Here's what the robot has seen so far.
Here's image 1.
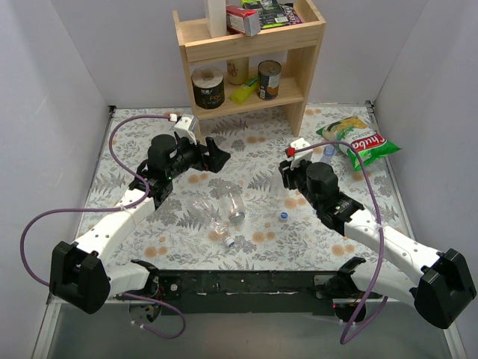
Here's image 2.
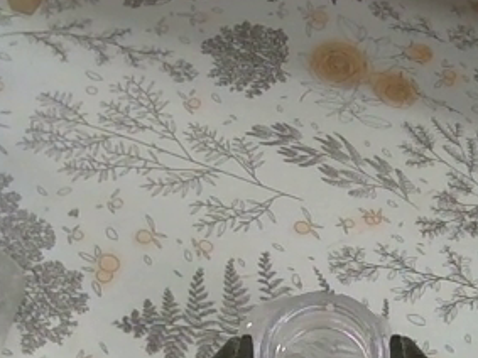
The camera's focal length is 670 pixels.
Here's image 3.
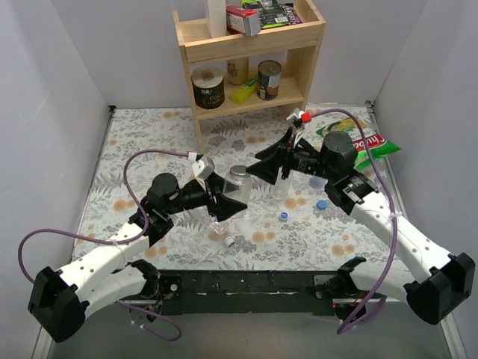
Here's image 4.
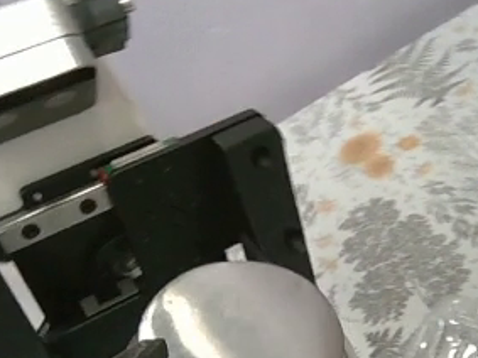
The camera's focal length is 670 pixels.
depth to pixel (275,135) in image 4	9.2 in
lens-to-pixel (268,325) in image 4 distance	6.6 in
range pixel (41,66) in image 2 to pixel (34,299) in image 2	6.2 in
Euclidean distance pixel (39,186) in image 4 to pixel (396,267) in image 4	15.6 in
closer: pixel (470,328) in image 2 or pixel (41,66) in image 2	pixel (470,328) in image 2
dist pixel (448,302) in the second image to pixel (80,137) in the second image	9.2 in
